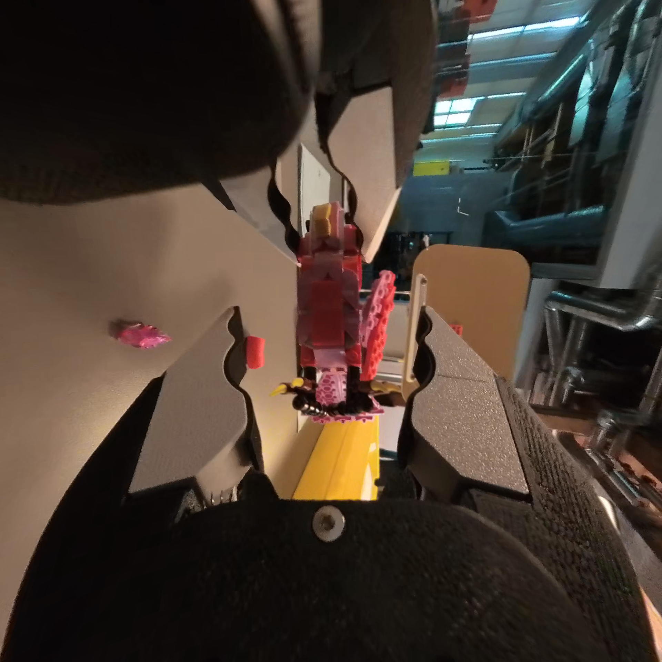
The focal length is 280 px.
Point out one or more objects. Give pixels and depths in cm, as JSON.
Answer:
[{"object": "bird", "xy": [329, 315], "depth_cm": 14.1}, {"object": "tan board", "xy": [476, 308], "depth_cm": 56.3}, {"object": "yellow box", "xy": [340, 462], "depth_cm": 46.3}]

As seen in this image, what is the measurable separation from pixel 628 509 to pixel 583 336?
159.6cm

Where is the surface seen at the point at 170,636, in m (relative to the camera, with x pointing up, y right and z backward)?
(-0.042, -0.022, -0.039)

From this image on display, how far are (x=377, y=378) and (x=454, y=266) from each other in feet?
13.085

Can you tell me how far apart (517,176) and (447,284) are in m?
6.007

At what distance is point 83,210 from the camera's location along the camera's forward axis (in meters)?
0.116

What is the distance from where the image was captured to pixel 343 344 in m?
0.138

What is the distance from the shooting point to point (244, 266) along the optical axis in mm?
237

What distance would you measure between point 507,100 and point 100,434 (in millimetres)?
7105

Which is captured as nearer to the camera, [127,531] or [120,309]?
[127,531]

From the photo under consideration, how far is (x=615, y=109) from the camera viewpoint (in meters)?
2.783

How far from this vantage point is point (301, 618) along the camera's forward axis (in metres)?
0.040

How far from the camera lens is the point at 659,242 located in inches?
86.78

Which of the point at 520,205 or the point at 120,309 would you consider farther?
the point at 520,205

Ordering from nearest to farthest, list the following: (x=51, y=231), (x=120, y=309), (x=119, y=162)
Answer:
(x=119, y=162) → (x=51, y=231) → (x=120, y=309)

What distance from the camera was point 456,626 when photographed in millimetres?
39

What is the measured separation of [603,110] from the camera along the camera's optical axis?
3.142 metres

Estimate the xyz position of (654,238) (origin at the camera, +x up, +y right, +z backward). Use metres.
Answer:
(0.735, 2.569, -2.205)
